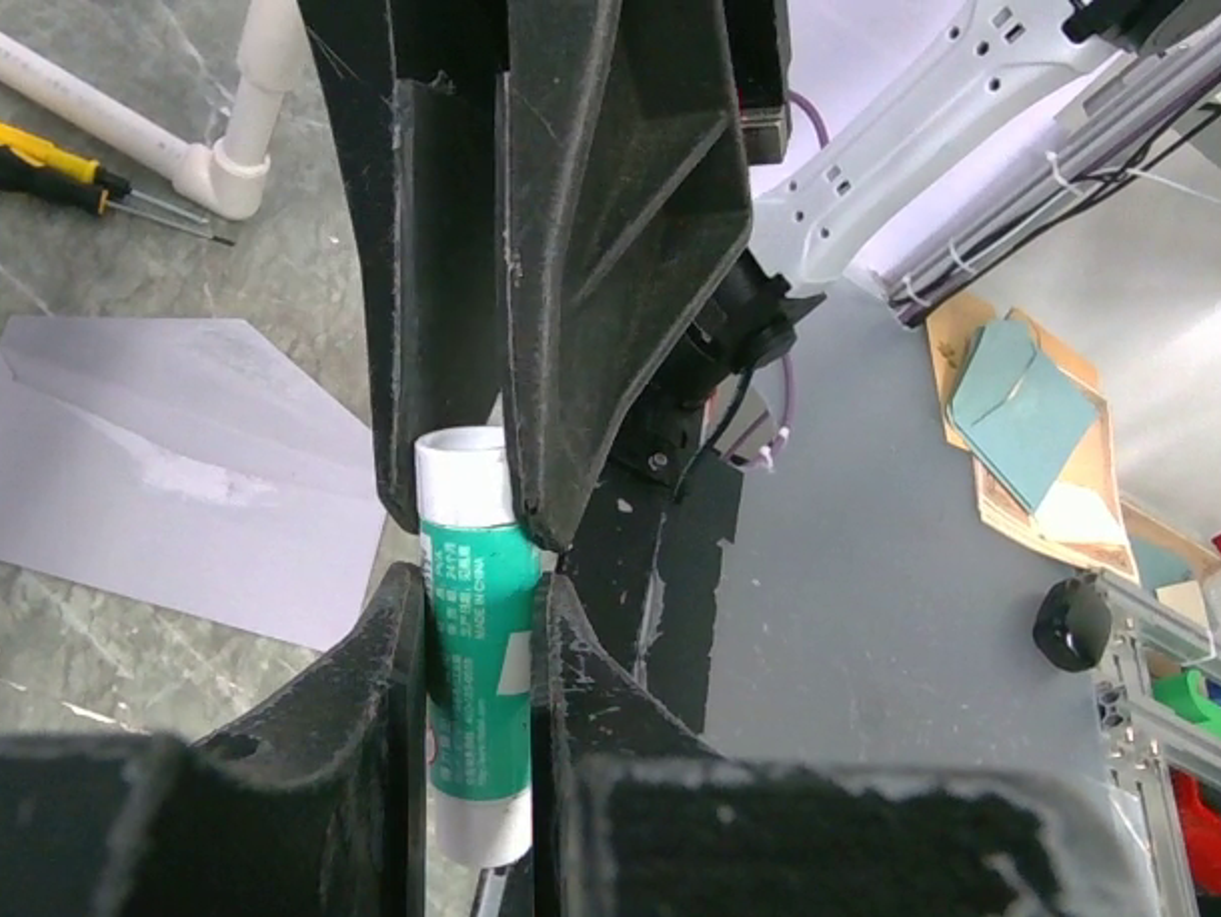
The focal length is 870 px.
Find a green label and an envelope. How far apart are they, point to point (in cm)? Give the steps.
Green label: at (479, 561), depth: about 12.8 cm
Envelope: at (151, 469), depth: about 45.3 cm
Offset in the image plane: about 19.2 cm
Depth offset = 45.3 - 12.8 = 32.5 cm
Distance = sqrt(offset in the image plane^2 + depth offset^2) = sqrt(19.2^2 + 32.5^2) = 37.7 cm
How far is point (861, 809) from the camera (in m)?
0.032
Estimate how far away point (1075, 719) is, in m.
0.708
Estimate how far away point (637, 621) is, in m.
0.552
